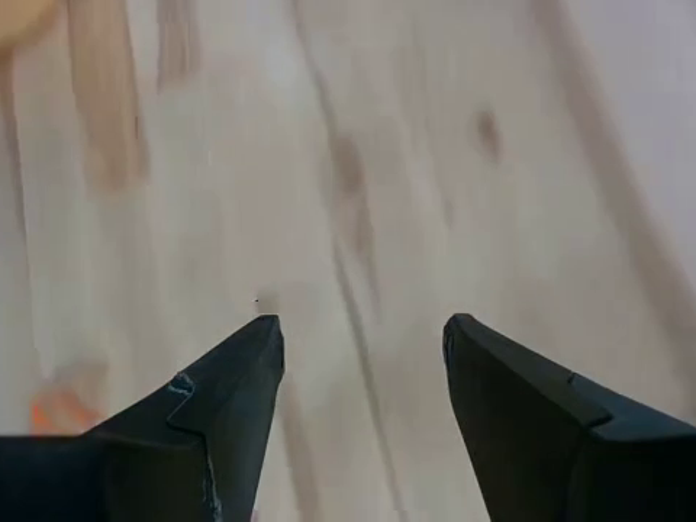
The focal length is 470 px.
Pixel (271, 144) appears at a camera distance of 0.238 meters.
Measured from the camera, pixel (300, 105) is 0.238 meters away.
From the lens, pixel (228, 303) is about 0.229 meters away.
In camera coordinates, pixel (86, 229) has a depth of 0.254 meters.
Pixel (145, 355) is at a depth of 0.234 meters.
